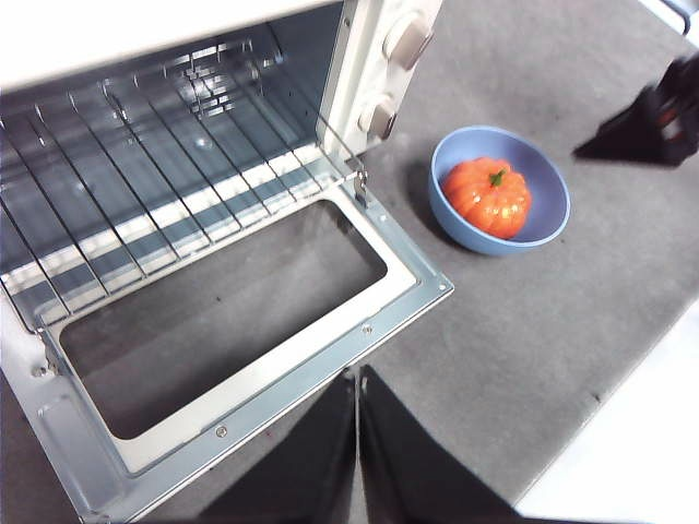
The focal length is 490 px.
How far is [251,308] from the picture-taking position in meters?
0.396

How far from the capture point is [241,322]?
0.388 metres

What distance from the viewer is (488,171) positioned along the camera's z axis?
45.7 cm

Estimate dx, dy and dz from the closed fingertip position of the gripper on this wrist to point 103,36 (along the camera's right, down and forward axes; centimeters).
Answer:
(-11.6, -13.2, 10.2)

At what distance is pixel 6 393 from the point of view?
0.329m

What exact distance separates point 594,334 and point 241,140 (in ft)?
1.214

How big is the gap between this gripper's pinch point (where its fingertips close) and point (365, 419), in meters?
0.029

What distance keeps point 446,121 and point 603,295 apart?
24.8 cm

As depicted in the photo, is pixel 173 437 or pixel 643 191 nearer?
pixel 173 437

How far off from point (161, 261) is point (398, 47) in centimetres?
23.3

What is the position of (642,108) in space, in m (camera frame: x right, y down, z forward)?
(0.218, -0.118, 0.382)

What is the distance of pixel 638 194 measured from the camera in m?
0.576

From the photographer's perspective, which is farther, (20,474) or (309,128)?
(309,128)

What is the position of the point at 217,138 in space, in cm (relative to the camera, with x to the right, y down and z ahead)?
(-12.6, -11.2, 44.8)

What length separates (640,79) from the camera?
0.702 meters

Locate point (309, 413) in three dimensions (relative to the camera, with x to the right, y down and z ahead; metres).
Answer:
(-0.009, 0.029, 0.094)

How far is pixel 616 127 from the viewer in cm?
41.5

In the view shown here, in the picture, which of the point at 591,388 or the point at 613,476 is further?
the point at 591,388

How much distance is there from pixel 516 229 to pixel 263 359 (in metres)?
0.260

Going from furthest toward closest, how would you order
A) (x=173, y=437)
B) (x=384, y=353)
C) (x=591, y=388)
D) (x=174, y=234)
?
(x=591, y=388)
(x=384, y=353)
(x=174, y=234)
(x=173, y=437)

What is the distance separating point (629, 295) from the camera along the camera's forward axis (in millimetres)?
496

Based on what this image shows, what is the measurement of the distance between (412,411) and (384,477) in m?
0.323

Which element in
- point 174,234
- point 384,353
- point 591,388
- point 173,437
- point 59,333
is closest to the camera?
point 173,437

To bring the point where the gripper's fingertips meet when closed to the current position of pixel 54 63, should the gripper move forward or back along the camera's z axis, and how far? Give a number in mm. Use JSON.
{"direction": "forward", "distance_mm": 91}

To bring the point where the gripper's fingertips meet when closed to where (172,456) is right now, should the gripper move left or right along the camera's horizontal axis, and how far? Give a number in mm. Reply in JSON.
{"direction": "left", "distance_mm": 111}

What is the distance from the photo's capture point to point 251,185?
1.334 feet

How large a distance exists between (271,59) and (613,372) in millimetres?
417
